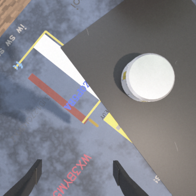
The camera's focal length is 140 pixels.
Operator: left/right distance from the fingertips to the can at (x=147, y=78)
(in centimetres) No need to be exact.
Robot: 12 right
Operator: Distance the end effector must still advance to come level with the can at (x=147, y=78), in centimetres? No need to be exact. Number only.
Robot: 9
